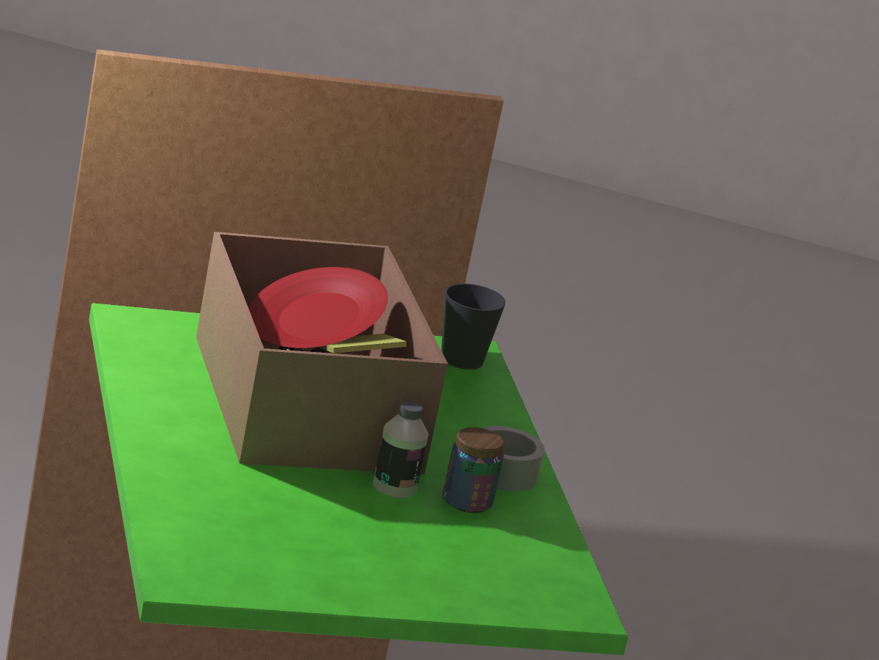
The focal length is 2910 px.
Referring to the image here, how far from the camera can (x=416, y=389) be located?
154.24 inches

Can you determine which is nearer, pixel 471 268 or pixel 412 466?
pixel 412 466

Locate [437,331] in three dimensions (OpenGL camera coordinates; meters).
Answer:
(-0.003, -0.002, -4.717)

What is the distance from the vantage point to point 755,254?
286.53 inches

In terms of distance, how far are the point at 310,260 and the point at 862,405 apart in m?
2.63

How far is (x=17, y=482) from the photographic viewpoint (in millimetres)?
5495

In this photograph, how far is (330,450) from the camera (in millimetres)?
3930

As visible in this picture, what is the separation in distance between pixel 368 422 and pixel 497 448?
18.3 centimetres

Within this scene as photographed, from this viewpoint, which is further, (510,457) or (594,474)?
(594,474)

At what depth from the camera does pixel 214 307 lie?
412.5 centimetres

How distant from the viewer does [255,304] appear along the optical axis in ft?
13.47

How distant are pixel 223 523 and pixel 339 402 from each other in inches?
10.18

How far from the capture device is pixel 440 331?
4.72 metres

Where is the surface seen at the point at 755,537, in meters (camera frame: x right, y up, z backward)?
(0.638, -0.418, -5.872)

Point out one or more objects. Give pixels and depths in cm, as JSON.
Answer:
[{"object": "bottle", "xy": [401, 452], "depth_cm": 387.7}, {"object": "plate", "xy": [318, 306], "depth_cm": 410.6}]

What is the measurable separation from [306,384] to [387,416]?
0.12m

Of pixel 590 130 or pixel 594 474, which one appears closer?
pixel 594 474

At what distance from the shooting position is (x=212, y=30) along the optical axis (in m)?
7.59
